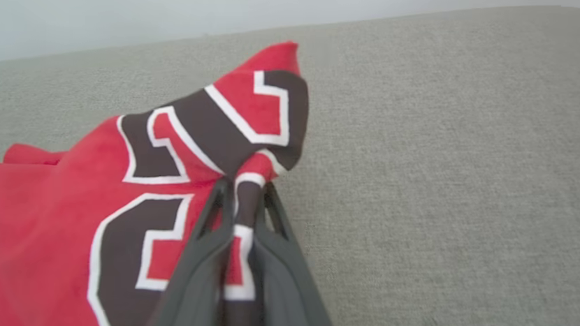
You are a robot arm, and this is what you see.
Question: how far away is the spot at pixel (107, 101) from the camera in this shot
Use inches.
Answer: 11.1

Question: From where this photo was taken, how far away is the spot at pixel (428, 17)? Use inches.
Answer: 13.9

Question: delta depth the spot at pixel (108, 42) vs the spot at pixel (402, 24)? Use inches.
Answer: 8.8

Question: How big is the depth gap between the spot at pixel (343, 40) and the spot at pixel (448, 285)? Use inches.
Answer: 6.1

